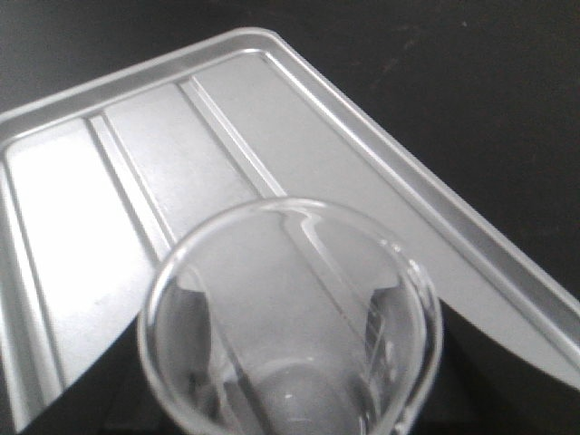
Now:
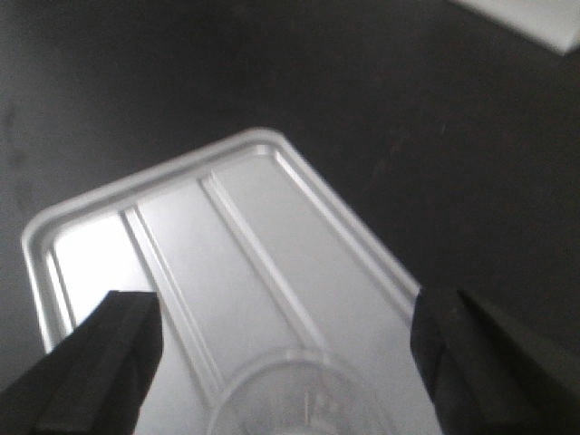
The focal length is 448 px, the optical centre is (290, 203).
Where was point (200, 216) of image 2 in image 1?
[178, 119]
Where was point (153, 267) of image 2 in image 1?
[121, 173]
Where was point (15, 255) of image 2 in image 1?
out of view
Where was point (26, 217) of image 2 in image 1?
out of view
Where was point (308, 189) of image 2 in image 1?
[305, 85]
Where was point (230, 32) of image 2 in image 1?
out of view
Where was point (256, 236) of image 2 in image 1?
[243, 137]
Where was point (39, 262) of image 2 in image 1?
out of view
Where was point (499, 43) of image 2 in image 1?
out of view
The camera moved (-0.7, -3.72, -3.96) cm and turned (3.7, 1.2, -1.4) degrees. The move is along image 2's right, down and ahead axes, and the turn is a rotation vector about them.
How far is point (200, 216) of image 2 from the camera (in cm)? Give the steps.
In image 1: (178, 119)
Lens distortion: small
With the camera's turn undone = (178, 119) rotated by (-3.7, -1.2, 1.4) degrees = (171, 145)
Shift in y = 145 - 216 = -71 px
Pixels from centre = 145 - 203 = -58 px
Depth = (focal length * move down - pixels from centre * move ahead) / shift = (448 * (-3.72) - (-58) * (-3.96)) / (-71) = (-1666.56 - 229.68) / (-71) = -1896.24 / (-71) = 26.7 cm
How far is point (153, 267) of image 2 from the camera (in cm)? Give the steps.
In image 1: (121, 173)
Lens distortion: small
With the camera's turn undone = (121, 173) rotated by (-3.7, -1.2, 1.4) degrees = (111, 198)
Shift in y = 198 - 267 = -69 px
Pixels from centre = 198 - 203 = -5 px
Depth = (focal length * move down - pixels from centre * move ahead) / shift = (448 * (-3.72) - (-5) * (-3.96)) / (-69) = (-1666.56 - 19.8) / (-69) = -1686.36 / (-69) = 24.4 cm
